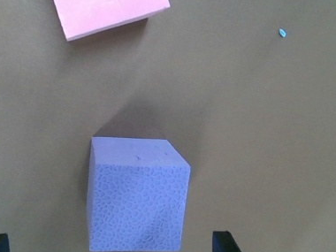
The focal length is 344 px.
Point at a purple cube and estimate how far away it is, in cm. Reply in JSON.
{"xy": [138, 193], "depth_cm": 21.5}
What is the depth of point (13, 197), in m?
0.26
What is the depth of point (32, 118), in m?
0.25
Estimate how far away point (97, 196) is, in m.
0.21
